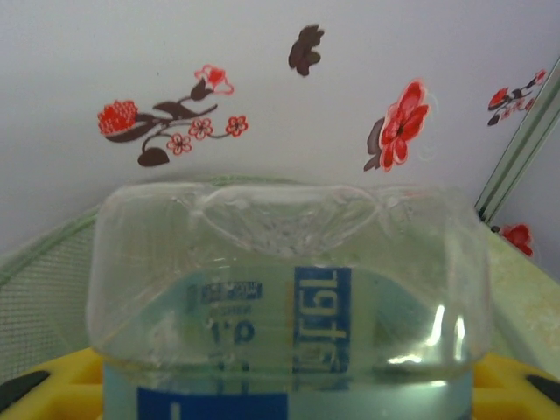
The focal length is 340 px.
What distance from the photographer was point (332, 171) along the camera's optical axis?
406 mm

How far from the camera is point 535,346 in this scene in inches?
17.66

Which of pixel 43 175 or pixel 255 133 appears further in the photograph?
pixel 255 133

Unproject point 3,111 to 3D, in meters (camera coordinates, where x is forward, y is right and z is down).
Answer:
(0.223, -0.181, -0.064)

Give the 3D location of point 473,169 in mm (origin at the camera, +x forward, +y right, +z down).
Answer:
(564, 320, -67)

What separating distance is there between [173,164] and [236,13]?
0.133 m

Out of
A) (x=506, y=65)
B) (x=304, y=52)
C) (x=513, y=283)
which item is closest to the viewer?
(x=304, y=52)

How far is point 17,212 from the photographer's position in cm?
26.7

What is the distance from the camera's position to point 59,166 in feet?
0.855

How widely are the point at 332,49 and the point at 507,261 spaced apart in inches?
18.32

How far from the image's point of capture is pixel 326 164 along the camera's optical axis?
39.4cm

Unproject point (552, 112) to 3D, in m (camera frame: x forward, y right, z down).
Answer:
(0.507, 0.406, -0.145)

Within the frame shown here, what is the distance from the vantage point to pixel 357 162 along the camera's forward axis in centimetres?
41.8

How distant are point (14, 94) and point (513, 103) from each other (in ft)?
1.918

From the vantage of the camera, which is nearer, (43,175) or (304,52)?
(43,175)

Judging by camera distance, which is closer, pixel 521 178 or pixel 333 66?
pixel 333 66

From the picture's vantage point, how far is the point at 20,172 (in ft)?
0.823

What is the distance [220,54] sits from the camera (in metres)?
0.264

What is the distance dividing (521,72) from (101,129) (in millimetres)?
515

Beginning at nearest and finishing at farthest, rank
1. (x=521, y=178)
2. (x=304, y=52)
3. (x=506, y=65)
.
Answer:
1. (x=304, y=52)
2. (x=506, y=65)
3. (x=521, y=178)

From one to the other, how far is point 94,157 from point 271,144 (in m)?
0.157

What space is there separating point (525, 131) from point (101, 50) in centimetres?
59.8

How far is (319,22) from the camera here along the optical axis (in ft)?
0.934
